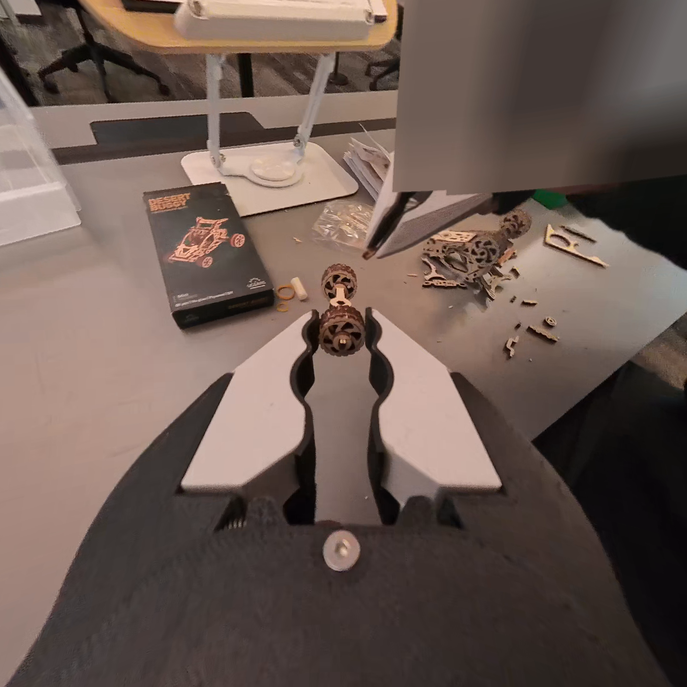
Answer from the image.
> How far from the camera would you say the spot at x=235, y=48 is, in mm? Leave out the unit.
283
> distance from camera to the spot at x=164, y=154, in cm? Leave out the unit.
44.0
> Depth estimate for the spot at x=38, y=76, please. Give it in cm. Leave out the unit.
182.2
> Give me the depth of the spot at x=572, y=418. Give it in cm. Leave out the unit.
28.6
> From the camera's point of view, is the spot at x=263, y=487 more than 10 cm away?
No
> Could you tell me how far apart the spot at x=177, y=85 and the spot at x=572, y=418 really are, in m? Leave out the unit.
3.070
